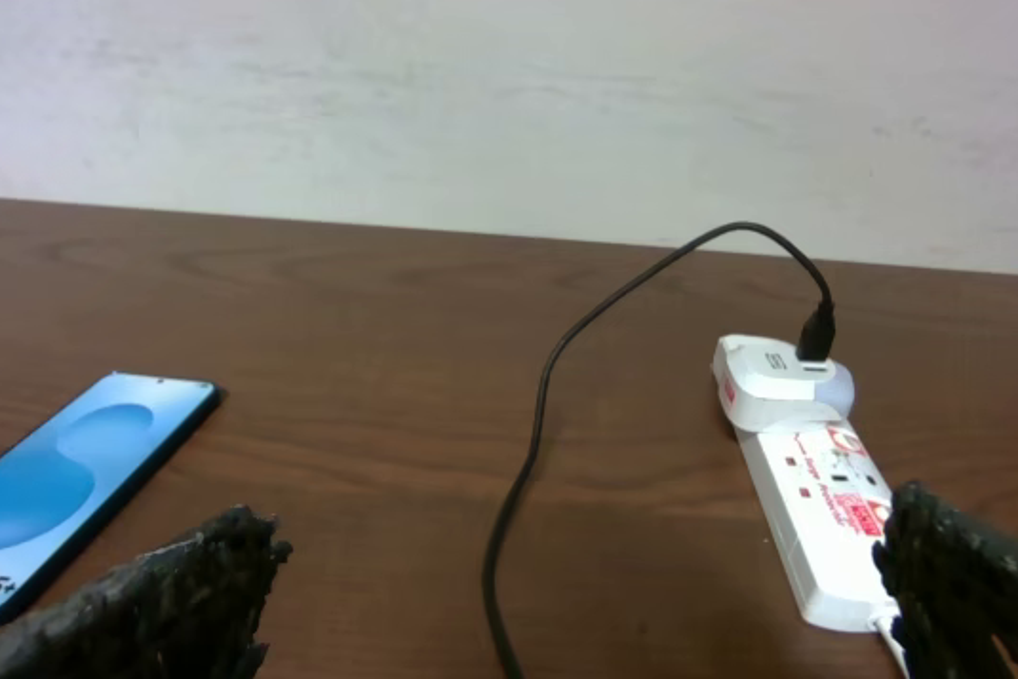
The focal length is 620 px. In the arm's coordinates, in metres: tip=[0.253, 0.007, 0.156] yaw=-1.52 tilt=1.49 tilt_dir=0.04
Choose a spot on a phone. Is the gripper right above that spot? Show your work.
Phone: pixel (39, 501)
Spot straight below the gripper: below the picture
Gap right in the picture: about -0.232 m
Gap up in the picture: about 0.142 m
Picture right, in the arm's axes = (cos(yaw), sin(yaw)) = (cos(-1.52), sin(-1.52)) = (0.051, -0.999)
Picture up, in the arm's axes = (-sin(yaw), cos(yaw)) = (0.999, 0.051)
Move = gap right * picture right + gap up * picture up = -0.232 * (0.051, -0.999) + 0.142 * (0.999, 0.051) = (0.130, 0.239) m
New position = tip + move = (0.253, 0.007) + (0.130, 0.239) = (0.383, 0.246) m
Length of the move = sqrt(0.130^2 + 0.239^2) = 0.272 m
Lined up (within 0.02 m)? 0.272 >= 0.02, so no
